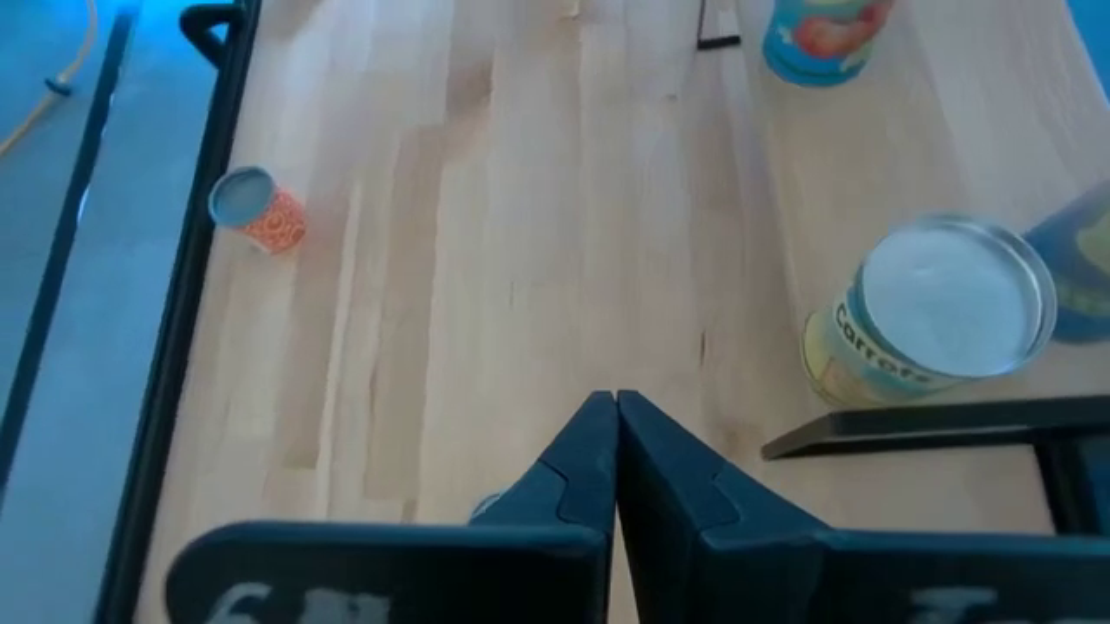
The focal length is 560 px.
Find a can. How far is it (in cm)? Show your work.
Position in the image: (939, 321)
Opposite edges: (901, 230), (946, 387)
Span in the image = √((946 - 901)² + (387 - 230)²) = 163 px
Actual span ≈ 6.4 cm
Depth = focal length · actual span / span in the image = 560 · 6.4 / 163 = 22.0 cm
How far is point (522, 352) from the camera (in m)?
0.49
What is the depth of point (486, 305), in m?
0.51
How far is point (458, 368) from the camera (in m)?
0.49
